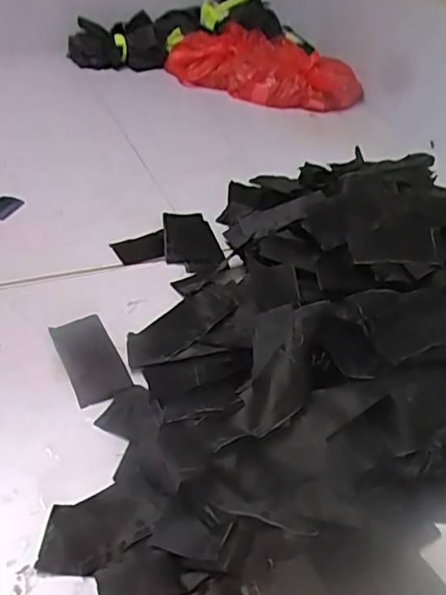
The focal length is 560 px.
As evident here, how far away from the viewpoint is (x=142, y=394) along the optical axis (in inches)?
20.53

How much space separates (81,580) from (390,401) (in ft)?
0.93

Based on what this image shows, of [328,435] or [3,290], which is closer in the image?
[328,435]

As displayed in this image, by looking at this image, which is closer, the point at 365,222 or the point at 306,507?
the point at 306,507

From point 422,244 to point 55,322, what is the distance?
0.45 metres

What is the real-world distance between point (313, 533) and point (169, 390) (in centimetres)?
18.4

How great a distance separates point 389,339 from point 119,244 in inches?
15.41

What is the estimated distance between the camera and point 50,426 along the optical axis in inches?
19.92

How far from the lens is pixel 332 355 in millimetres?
507

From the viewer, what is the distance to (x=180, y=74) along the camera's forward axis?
4.163 ft

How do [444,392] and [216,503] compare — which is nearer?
[216,503]

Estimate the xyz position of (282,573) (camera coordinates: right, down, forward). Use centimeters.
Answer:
(4.2, 19.4, 38.6)

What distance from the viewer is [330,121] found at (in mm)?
1183

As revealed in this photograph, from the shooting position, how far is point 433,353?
0.53 m

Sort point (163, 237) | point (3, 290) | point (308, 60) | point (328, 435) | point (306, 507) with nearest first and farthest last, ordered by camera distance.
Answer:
point (306, 507) → point (328, 435) → point (3, 290) → point (163, 237) → point (308, 60)

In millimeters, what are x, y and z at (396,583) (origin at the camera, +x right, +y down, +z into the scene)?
(123, 203, 389)

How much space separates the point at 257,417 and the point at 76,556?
0.17m

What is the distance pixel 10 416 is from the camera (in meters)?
0.51

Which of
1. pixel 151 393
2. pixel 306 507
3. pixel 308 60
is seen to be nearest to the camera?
pixel 306 507

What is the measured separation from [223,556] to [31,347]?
311 mm

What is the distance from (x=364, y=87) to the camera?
4.008 ft

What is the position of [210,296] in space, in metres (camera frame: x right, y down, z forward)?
(-0.014, -0.001, 0.641)

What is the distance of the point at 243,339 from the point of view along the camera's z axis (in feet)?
1.89
